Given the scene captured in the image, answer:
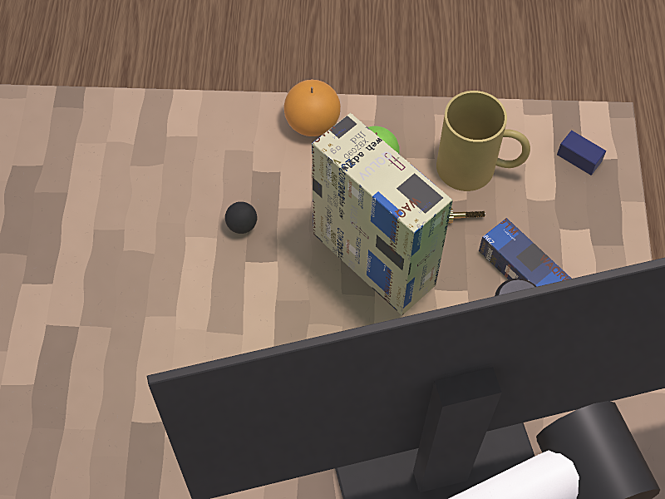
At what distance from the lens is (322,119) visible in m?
1.400

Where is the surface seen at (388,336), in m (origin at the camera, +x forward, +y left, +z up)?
(0.876, -0.044, -0.069)

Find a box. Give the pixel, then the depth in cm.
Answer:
(378, 213), 118.4 cm

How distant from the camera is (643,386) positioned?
116.8 cm

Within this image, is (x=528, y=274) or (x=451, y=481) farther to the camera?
(x=528, y=274)

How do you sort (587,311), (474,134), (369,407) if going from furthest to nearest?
(474,134)
(369,407)
(587,311)

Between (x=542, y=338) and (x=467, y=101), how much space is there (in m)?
0.472

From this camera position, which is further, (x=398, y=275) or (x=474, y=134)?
(x=474, y=134)

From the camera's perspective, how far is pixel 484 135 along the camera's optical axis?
1.412 metres

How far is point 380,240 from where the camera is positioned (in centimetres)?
122.9

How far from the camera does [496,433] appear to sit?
1.247 metres

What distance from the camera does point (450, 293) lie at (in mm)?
1341

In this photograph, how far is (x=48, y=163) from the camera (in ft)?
4.678

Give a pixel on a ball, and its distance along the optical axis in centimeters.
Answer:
(241, 217), 134.6 centimeters

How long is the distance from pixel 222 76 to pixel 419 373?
1.772 metres

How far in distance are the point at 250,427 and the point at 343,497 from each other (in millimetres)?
275

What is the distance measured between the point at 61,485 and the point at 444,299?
0.493m

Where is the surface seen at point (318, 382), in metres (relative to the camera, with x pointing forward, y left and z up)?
(0.924, 0.011, -0.111)

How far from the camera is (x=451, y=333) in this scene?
90.5 cm
